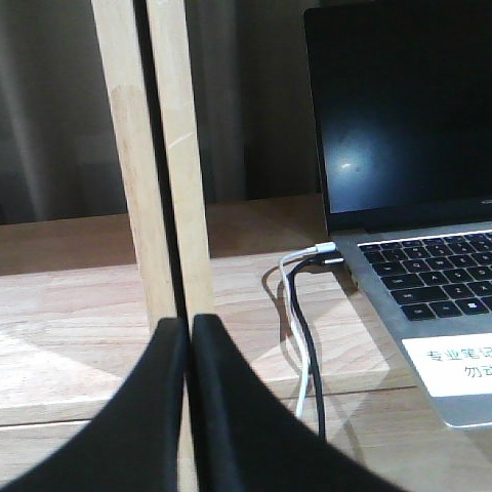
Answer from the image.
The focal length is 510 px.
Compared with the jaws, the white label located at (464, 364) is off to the right.
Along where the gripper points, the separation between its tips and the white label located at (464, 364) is six inches.
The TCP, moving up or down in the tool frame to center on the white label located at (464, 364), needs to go five inches down.
